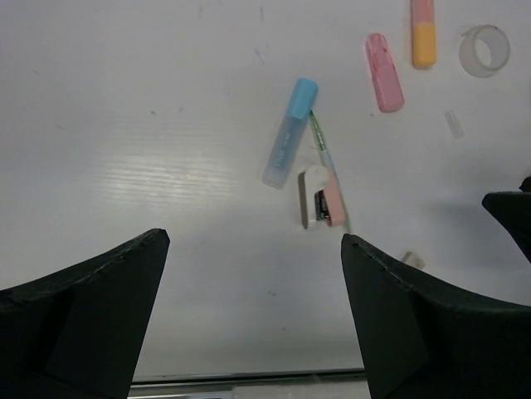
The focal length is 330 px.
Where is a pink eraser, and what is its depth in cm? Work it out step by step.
Location: (390, 97)
Endpoints: (374, 34), (393, 111)
Size in the image = √((393 − 374)² + (111 − 34)²) = 79 px
Physical size ≈ 8.6 cm
Depth = focal length × physical size ÷ size in the image = 330 × 8.6 ÷ 79 = 35.9 cm
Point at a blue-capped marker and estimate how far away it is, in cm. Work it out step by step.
Location: (304, 91)
Endpoints: (271, 186), (309, 80)
Size in the image = √((309 − 271)² + (186 − 80)²) = 113 px
Physical size ≈ 11.6 cm
Depth = focal length × physical size ÷ size in the image = 330 × 11.6 ÷ 113 = 33.9 cm
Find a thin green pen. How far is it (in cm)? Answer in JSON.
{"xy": [325, 155], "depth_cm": 34.6}
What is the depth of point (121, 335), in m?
0.106
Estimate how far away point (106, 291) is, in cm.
9.6
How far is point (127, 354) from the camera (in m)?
0.111
